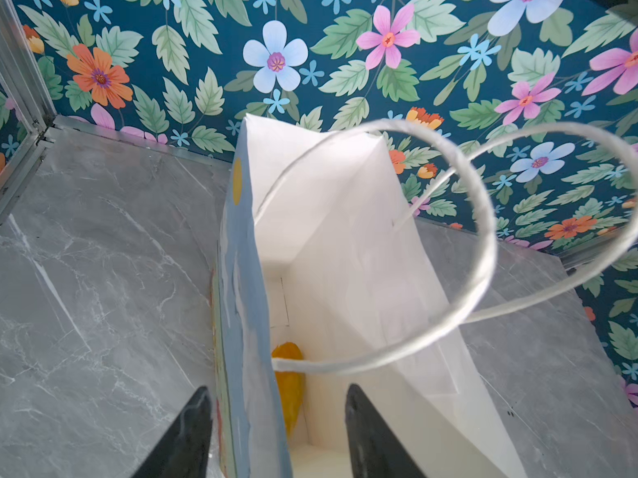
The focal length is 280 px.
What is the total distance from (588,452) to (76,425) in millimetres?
763

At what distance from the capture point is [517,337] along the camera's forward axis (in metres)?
0.58

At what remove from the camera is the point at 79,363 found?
10.67 inches

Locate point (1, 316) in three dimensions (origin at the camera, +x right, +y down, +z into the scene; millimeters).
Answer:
(-356, 81, 257)

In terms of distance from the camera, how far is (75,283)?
0.993ft

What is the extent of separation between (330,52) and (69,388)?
0.49m

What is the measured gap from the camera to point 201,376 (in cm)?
31.9

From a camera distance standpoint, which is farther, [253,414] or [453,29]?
[453,29]

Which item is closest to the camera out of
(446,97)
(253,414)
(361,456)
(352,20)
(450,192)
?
(361,456)

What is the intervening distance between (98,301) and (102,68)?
0.32 metres

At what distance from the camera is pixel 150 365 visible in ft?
0.99

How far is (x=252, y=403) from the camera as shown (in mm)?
110

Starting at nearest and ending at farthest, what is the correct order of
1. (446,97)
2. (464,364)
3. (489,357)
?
(464,364) → (446,97) → (489,357)

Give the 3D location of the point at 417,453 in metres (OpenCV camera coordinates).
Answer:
(0.054, 0.113, 0.160)

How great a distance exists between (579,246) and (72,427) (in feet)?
3.45

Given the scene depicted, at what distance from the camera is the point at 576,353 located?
0.63 metres

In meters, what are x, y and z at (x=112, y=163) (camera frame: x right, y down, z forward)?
(-0.327, -0.112, 0.395)

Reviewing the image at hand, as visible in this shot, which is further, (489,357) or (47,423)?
(489,357)

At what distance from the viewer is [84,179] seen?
36.5 centimetres

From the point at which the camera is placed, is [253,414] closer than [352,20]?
Yes

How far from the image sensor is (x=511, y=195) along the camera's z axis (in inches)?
24.72

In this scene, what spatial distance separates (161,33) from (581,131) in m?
0.65

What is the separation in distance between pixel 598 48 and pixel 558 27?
0.234 ft
